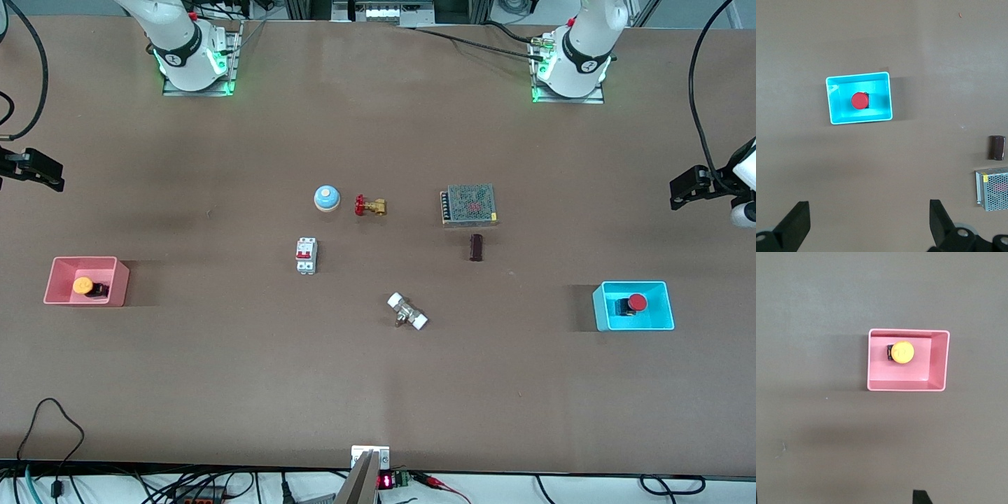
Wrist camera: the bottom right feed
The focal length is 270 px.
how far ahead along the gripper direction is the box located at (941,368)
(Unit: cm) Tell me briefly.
Roughly 34.0 cm ahead of the tips.

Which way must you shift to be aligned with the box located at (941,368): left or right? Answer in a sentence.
The answer is right.

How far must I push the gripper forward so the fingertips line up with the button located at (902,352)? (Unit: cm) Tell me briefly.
About 30.3 cm.

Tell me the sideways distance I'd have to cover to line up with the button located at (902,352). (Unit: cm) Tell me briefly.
Maybe 9.6 cm to the right.

